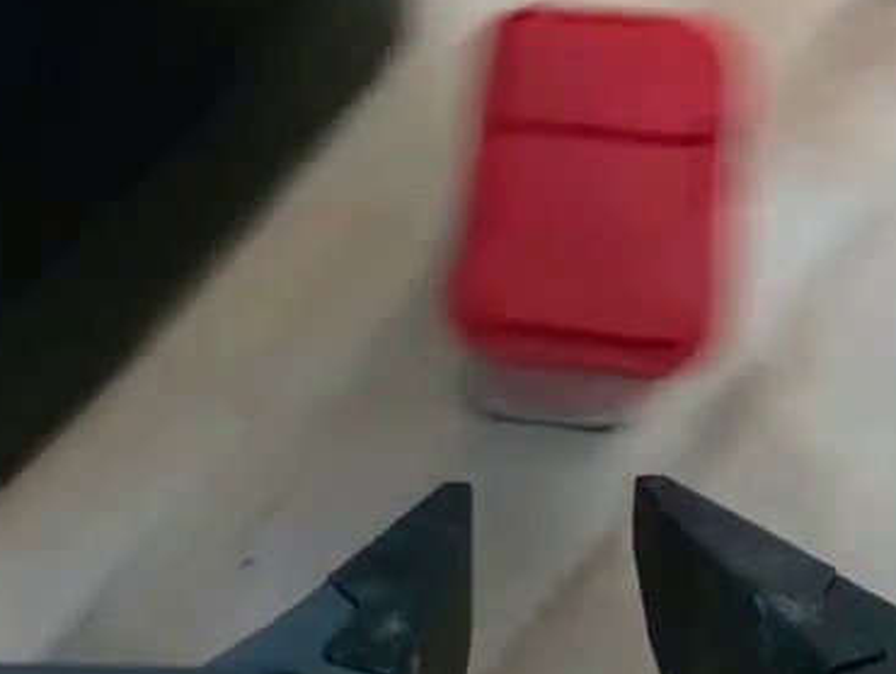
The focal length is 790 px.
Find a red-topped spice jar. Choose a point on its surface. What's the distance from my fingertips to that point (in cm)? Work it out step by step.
Where the fingertips would meet: at (545, 511), depth ≈ 11.0 cm
Red-topped spice jar: at (594, 183), depth ≈ 13.5 cm
Forward = object depth - fingertip depth = 13.5 - 11.0 = 2.5 cm
Right of the fingertips ≈ 1.1 cm
Down from the fingertips ≈ -5.2 cm
Distance = √(forward² + right² + down²) = √(2.5² + 1.1² + (-5.2)²) = 5.9 cm
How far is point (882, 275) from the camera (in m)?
0.214
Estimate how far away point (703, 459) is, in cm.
20.9
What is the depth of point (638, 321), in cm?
13.1
